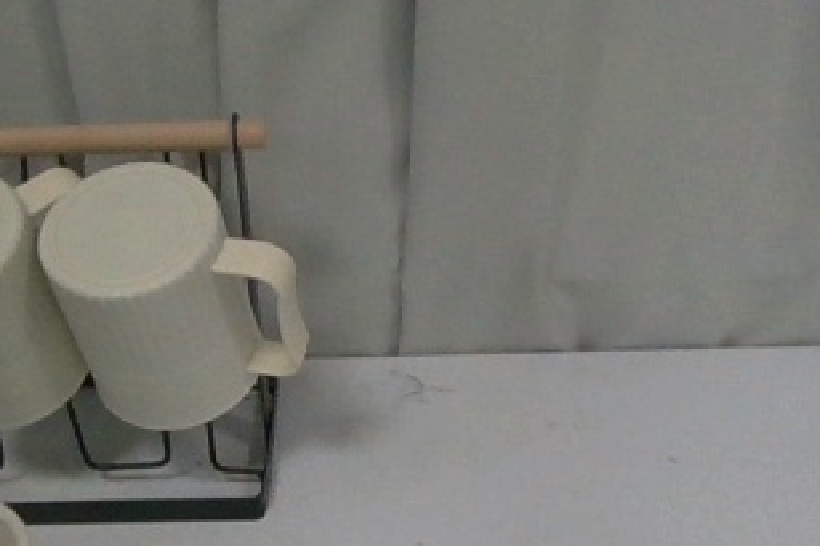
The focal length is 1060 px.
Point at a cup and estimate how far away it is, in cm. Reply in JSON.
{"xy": [147, 270], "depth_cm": 41.5}
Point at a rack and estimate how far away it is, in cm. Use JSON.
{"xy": [147, 478], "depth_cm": 53.3}
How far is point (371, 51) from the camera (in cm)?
52.0
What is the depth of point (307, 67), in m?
0.523
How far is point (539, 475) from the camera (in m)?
0.538
